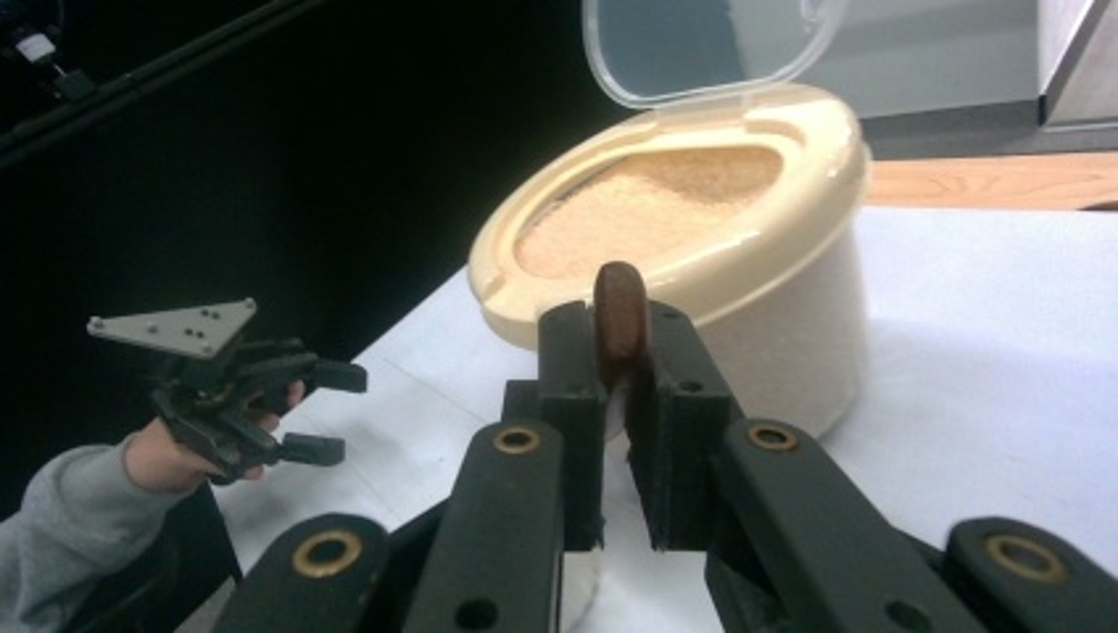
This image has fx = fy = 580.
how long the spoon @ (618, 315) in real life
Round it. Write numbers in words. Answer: two centimetres
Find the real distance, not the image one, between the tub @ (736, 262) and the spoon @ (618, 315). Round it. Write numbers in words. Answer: fourteen centimetres
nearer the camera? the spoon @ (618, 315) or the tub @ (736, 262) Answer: the spoon
